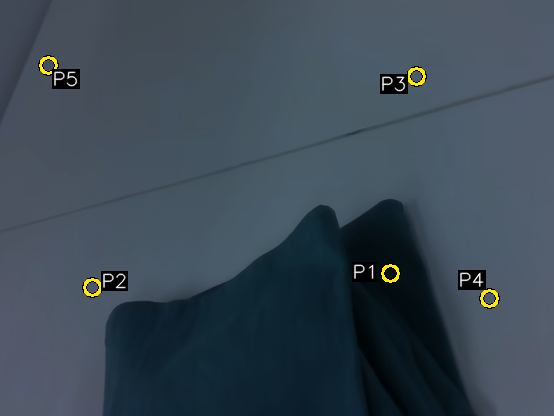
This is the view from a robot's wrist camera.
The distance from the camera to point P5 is 91 cm.
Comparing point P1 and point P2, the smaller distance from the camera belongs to point P1.
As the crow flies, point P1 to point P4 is 6 cm.
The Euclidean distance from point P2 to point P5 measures 52 cm.
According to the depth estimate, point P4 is 30 cm from the camera.
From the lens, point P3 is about 41 cm away.
